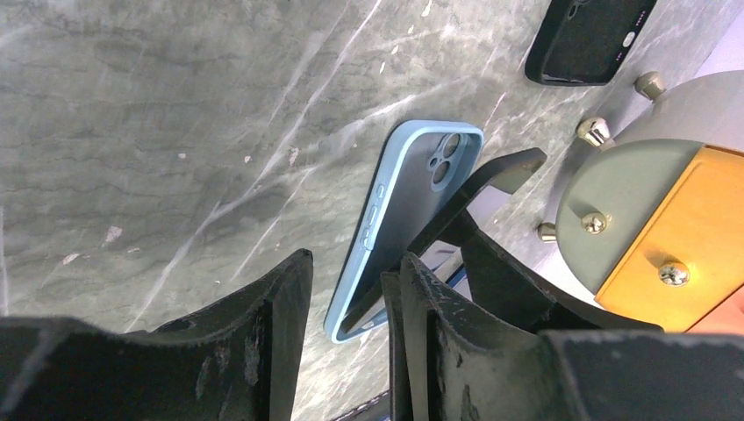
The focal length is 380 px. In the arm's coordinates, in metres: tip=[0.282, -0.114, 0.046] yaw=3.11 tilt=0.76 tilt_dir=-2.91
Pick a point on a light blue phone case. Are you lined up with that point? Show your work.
Light blue phone case: pixel (417, 129)
Where the gripper would land, going straight down: (299, 210)
Error right in the image ~ 0.064 m
Error up in the image ~ 0.021 m
Image right, in the arm's axes = (cos(yaw), sin(yaw)) = (cos(3.11), sin(3.11)) = (-1.000, 0.032)
Image up, in the arm's axes = (-sin(yaw), cos(yaw)) = (-0.032, -1.000)
Move = error right * image right + error up * image up = 0.064 * (-1.000, 0.032) + 0.021 * (-0.032, -1.000) = (-0.065, -0.019) m
Target = tip + move = (0.282, -0.114) + (-0.065, -0.019) = (0.217, -0.133) m
Distance to move = sqrt((-0.065)**2 + (-0.019)**2) = 0.068 m
Lined up (within 0.02 m)? 0.068 >= 0.02, so no
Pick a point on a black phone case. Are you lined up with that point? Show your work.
Black phone case: pixel (582, 47)
Where the gripper would land, going straight down: (299, 210)
Error right in the image ~ 0.232 m
Error up in the image ~ 0.028 m
Image right, in the arm's axes = (cos(yaw), sin(yaw)) = (cos(3.11), sin(3.11)) = (-1.000, 0.032)
Image up, in the arm's axes = (-sin(yaw), cos(yaw)) = (-0.032, -1.000)
Move = error right * image right + error up * image up = 0.232 * (-1.000, 0.032) + 0.028 * (-0.032, -1.000) = (-0.233, -0.021) m
Target = tip + move = (0.282, -0.114) + (-0.233, -0.021) = (0.049, -0.135) m
Distance to move = sqrt((-0.233)**2 + (-0.021)**2) = 0.234 m
Lined up (within 0.02 m)? 0.234 >= 0.02, so no
